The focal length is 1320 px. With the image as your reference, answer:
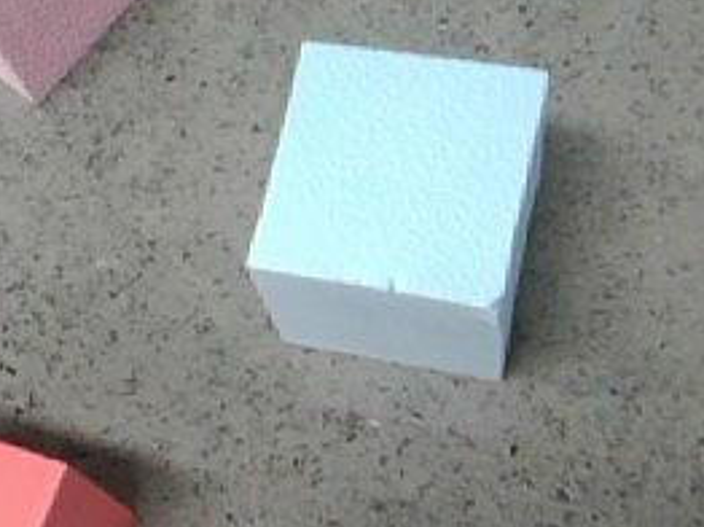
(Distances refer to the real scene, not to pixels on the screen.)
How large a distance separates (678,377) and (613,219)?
4.6cm

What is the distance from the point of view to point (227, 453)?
0.35 m

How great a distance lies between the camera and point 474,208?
299mm

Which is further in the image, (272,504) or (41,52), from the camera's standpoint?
(41,52)

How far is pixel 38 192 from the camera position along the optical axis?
384 millimetres

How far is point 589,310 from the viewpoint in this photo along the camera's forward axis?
354 millimetres

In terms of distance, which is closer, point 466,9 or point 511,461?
point 511,461

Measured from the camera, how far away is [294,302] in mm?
320

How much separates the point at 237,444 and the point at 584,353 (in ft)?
0.31

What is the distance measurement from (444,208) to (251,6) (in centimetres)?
13.0

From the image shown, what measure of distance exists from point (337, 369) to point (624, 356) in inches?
2.94

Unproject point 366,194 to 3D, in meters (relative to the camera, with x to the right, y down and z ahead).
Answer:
(0.003, -0.016, 0.303)

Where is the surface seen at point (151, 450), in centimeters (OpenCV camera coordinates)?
(-5.4, 5.0, 35.2)

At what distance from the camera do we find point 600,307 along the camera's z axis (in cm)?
35.4

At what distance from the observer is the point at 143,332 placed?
0.36 m

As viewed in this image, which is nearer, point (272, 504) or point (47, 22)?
point (272, 504)

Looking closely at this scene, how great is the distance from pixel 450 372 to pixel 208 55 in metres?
0.12

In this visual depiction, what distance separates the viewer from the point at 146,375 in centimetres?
36.0

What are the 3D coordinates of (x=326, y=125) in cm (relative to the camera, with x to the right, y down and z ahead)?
(-0.6, -3.2, 31.1)

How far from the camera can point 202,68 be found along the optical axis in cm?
39.4

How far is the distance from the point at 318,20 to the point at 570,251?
10.3 centimetres
